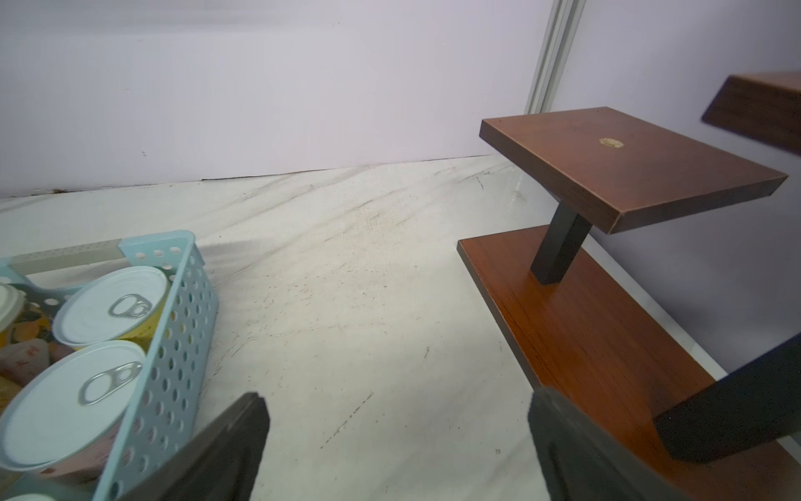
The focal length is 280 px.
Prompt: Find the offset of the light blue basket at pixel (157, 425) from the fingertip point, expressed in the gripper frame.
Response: 15.2 cm left, 8.7 cm down and 4.8 cm forward

